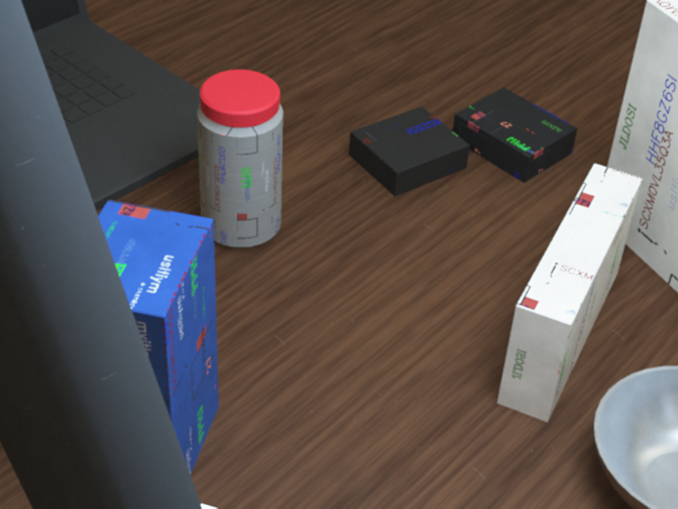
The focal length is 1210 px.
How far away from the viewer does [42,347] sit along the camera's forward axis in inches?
14.24

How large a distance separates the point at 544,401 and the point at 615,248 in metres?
0.136

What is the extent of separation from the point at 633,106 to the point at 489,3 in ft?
1.279

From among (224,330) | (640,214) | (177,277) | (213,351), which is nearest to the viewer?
(177,277)

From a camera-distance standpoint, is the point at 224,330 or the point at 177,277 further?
the point at 224,330

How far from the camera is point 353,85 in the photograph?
3.790ft

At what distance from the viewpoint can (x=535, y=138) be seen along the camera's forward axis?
1051 mm

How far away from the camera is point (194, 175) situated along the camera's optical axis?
1.038 metres

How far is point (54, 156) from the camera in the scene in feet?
1.124

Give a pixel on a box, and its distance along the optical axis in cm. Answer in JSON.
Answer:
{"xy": [515, 134], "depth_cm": 105.5}

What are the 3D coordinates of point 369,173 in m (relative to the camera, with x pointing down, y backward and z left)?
(-0.070, -1.048, -0.027)

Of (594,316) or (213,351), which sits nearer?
(213,351)

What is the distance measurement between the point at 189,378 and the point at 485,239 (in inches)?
13.30

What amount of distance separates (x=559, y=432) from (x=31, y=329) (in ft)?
1.795

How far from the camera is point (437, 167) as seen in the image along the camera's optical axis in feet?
3.402

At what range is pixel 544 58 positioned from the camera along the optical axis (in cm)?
120.8

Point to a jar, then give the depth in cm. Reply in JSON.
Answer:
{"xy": [240, 157], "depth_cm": 90.2}

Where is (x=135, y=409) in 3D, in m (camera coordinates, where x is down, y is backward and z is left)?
(0.051, -0.395, 0.067)

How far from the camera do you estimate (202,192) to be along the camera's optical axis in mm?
948
